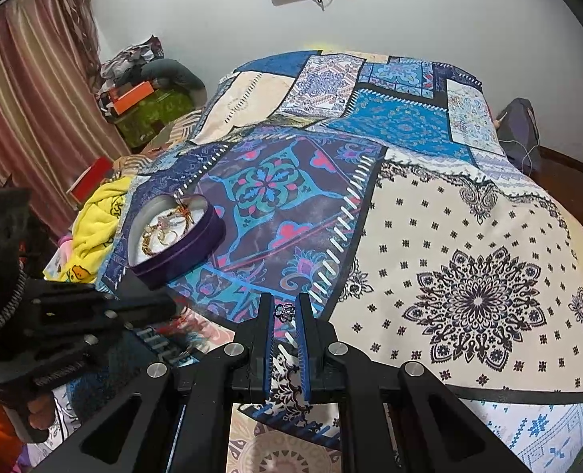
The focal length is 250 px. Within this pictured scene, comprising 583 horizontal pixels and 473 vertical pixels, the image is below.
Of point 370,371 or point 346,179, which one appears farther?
point 346,179

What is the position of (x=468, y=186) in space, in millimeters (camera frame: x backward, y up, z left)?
(-197, 50, -178)

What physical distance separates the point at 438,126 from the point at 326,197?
0.381 meters

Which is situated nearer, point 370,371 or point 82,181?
point 370,371

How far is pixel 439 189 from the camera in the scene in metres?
0.200

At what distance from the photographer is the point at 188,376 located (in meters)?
0.065

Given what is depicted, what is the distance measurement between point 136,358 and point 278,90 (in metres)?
0.652

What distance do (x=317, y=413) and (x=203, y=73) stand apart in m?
1.904

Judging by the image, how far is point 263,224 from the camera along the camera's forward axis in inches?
9.16

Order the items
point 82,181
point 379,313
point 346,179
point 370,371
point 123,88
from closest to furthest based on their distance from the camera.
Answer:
point 370,371
point 379,313
point 346,179
point 82,181
point 123,88

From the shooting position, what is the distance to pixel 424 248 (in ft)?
0.610

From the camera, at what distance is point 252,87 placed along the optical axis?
0.580 meters

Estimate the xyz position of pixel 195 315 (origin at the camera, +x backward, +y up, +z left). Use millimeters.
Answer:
(-188, -66, 80)

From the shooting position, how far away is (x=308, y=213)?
223 millimetres

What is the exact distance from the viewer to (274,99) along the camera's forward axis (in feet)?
1.851

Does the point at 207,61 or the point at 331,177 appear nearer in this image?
the point at 331,177

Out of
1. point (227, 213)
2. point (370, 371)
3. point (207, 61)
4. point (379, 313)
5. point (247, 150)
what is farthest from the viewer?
point (207, 61)

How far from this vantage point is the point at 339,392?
66 millimetres

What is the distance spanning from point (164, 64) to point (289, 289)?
1752 millimetres

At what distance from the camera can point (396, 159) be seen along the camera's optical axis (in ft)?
0.805

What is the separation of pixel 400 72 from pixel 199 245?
24.90 inches

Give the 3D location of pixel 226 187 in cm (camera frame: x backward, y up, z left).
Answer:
(-27.4, 5.6, 7.5)

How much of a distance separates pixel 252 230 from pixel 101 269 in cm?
22.9
